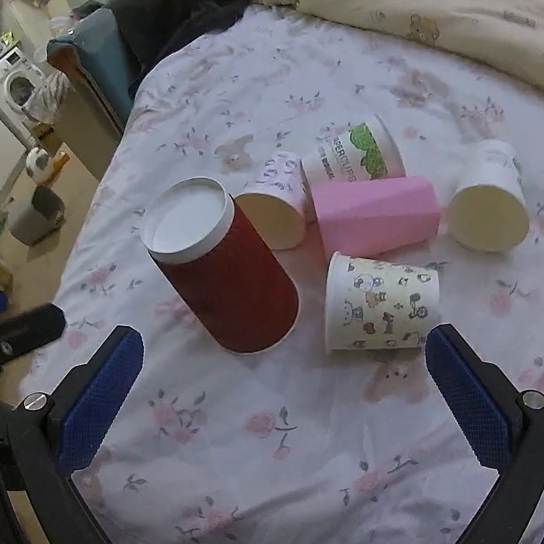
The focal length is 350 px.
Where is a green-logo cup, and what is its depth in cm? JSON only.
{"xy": [357, 155], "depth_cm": 28.1}
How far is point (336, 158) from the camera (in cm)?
28.8
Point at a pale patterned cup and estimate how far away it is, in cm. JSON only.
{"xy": [278, 200], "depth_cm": 27.3}
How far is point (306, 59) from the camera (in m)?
0.53
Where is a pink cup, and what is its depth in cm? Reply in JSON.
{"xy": [376, 214], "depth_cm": 24.7}
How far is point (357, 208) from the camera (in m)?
0.25
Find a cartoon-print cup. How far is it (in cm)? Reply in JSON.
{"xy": [382, 303], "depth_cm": 19.8}
